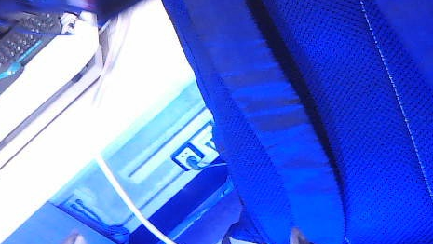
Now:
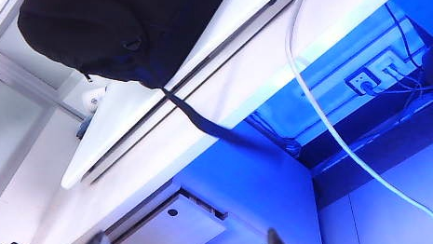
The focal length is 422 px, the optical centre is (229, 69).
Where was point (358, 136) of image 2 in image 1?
[187, 214]
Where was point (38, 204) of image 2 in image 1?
out of view
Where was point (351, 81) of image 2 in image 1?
[177, 157]
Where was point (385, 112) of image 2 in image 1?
[211, 185]
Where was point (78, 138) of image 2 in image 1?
out of view
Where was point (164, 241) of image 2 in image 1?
out of view
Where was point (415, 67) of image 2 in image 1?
hidden
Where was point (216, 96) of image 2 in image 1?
[10, 185]
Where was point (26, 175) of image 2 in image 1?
out of view
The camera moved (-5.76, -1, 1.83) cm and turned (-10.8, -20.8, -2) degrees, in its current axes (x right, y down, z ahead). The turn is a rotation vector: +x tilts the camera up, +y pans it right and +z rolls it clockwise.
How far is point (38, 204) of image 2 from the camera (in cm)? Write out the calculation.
Same point in image 1: out of view, so can't triangulate
Estimated depth ≈ 112.8 cm
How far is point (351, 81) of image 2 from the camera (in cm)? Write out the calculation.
Same point in image 1: (177, 157)
Lens distortion: small
With the camera's turn undone = (177, 157) rotated by (10.8, 20.8, 2) degrees = (331, 77)
Disparity in x = 331 − 351 = -20 px
Pixels from centre = 331 − 229 = 102 px
Depth = (focal length × move right − pixels from centre × move ahead) / disparity = (422 × (-5.76) − 102 × 1.83) / (-20) = (-2430.72 − 186.66) / (-20) = -2617.38 / (-20) = 130.9 cm
